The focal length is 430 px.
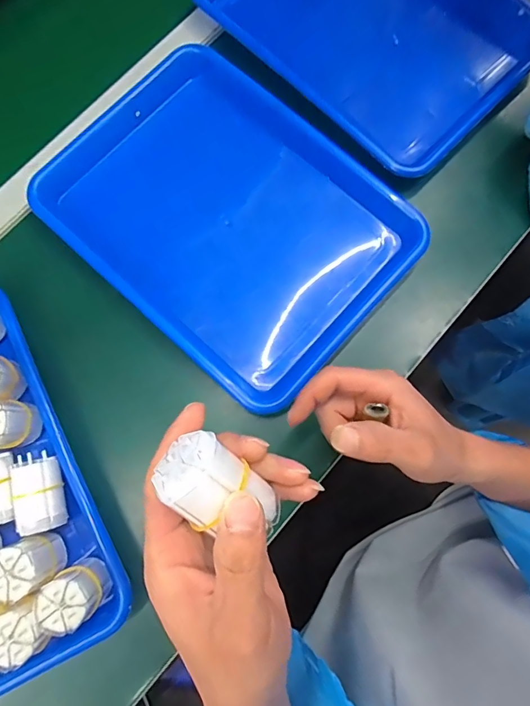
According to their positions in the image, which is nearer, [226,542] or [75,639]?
[226,542]

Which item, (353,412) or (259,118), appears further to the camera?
(259,118)

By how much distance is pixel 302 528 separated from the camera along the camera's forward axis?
0.525m

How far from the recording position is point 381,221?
1.394ft

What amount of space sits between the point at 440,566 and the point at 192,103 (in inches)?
20.17

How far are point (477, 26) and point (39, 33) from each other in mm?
597

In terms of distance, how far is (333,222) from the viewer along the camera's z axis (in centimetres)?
43.8

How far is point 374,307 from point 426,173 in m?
0.147

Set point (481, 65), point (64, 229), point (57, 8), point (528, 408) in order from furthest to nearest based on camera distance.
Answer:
point (528, 408) → point (57, 8) → point (481, 65) → point (64, 229)

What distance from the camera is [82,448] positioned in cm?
39.9

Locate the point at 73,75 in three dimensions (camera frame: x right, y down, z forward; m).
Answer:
(-0.291, -0.424, 0.653)

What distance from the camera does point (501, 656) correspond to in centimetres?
25.3

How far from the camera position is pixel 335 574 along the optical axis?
1.617 feet

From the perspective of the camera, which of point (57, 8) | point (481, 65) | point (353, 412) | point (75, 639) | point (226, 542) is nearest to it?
point (226, 542)

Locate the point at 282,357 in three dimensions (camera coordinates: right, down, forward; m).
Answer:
(0.017, 0.005, 0.414)

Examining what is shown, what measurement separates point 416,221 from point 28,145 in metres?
0.592

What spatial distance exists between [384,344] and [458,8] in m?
0.475

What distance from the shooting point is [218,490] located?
0.203 metres

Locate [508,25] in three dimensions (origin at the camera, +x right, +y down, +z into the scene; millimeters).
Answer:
(268, -361, 472)

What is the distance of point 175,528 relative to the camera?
8.49 inches

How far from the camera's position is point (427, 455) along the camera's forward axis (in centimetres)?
27.4
